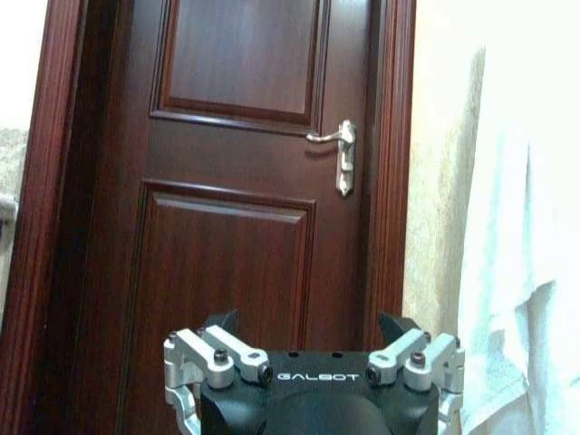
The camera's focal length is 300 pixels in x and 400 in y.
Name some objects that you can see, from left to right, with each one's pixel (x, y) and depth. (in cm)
brown wooden door: [229, 166]; 73.6 cm
white towel: [519, 320]; 62.5 cm

